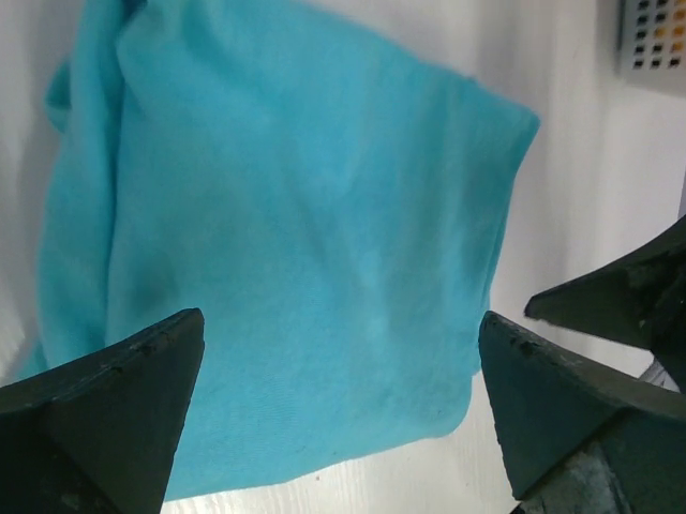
additional distance the spot at <476, 105> beyond the teal t-shirt at pixel <294, 214> (cm):
6
the spot at <310, 172> distance from lens (cm):
20
dist the teal t-shirt at pixel <294, 214> to the spot at <389, 475> (cm):
21
more distant: the spot at <573, 176> or the spot at <684, 36>:
spot at <573, 176>
the spot at <392, 388> depth value (cm):
27
the spot at <573, 176> to the spot at <310, 172> straight line (cm):
27
3D dist the spot at <392, 388> to the spot at <476, 105> (cm):
17
the spot at <389, 475> camera range (cm):
31
